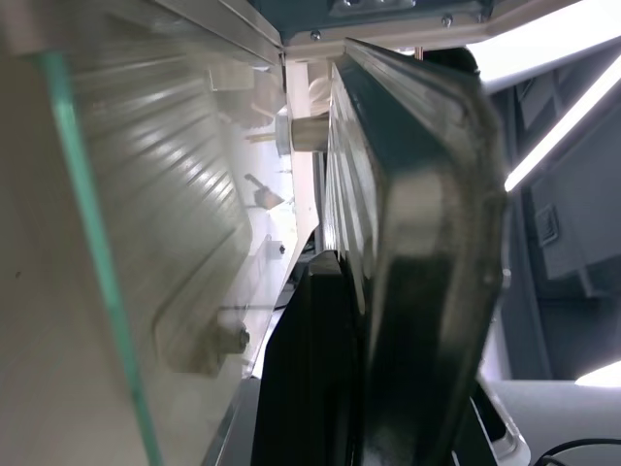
Q: closer to camera: the spot at (337,305) or the spot at (298,47)?
A. the spot at (337,305) B. the spot at (298,47)
A: A.
Q: closer to camera: the spot at (261,424) or the spot at (442,35)?
A. the spot at (261,424) B. the spot at (442,35)
A: A.
Q: closer to camera: the spot at (514,25) or the spot at (346,305)?
A. the spot at (514,25) B. the spot at (346,305)
A: B.
Q: Depth reading at the spot at (284,33)?
A. 57.0 centimeters B. 7.5 centimeters C. 29.0 centimeters D. 14.8 centimeters
A: C.
Q: Now find how far the spot at (337,305) is from the spot at (284,33).
A. 28.1 centimeters B. 12.8 centimeters
A: A.
